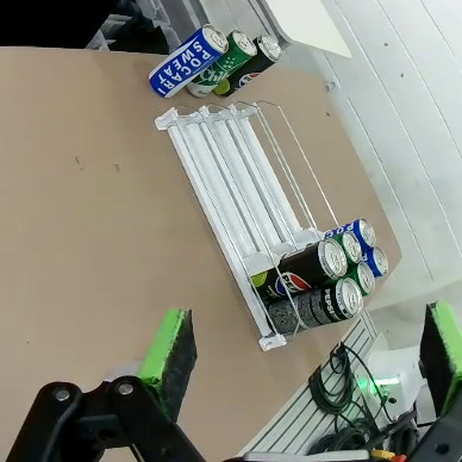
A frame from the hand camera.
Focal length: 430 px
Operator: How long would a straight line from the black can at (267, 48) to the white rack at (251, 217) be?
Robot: 28.6 cm
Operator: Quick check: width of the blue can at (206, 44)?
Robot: 4.9 cm
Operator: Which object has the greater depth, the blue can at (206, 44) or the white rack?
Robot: the white rack
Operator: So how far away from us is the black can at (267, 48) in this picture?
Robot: 71.0 cm
